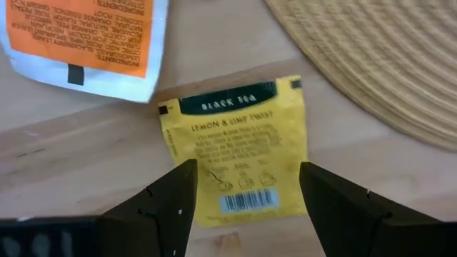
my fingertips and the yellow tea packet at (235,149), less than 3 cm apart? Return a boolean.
true
